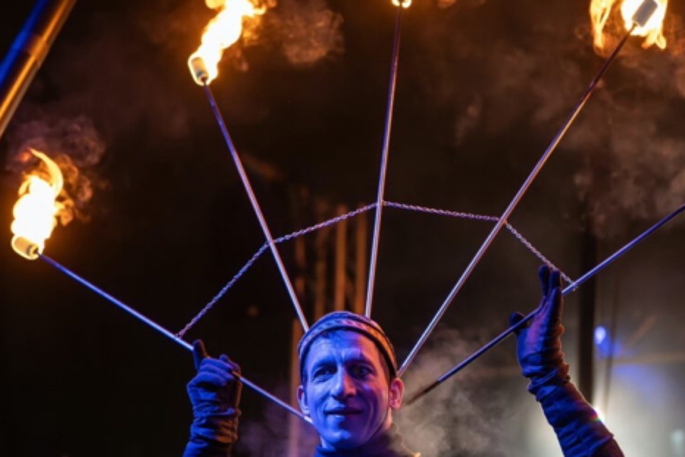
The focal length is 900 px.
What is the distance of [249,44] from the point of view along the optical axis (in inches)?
229

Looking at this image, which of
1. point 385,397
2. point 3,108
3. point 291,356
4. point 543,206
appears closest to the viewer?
point 385,397

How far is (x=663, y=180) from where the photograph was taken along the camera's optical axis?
6827 mm

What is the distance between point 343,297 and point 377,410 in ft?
12.3

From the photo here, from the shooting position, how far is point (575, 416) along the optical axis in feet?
7.94

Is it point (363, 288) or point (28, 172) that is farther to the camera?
point (363, 288)

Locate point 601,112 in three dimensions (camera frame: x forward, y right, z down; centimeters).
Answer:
(686, 198, -88)

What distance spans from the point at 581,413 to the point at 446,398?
15.9 feet

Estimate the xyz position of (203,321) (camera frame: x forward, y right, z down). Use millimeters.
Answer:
(7747, -1198, 800)

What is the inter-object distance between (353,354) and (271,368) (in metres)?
4.30

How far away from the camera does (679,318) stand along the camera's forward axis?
322 inches

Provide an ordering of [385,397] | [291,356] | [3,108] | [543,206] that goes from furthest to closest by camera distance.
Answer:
[543,206], [291,356], [3,108], [385,397]

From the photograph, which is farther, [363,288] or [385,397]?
[363,288]

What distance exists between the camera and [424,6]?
625cm

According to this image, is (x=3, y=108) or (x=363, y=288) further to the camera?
(x=363, y=288)

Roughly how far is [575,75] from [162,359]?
4.31 m

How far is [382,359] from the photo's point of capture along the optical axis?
310cm

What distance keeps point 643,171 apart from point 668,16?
5.13 feet

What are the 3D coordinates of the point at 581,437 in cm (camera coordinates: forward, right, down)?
(240, 64, 56)

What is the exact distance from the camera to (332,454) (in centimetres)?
290

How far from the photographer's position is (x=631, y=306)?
8.20 m

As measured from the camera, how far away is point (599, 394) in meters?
7.61

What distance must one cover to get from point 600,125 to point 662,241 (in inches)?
63.1
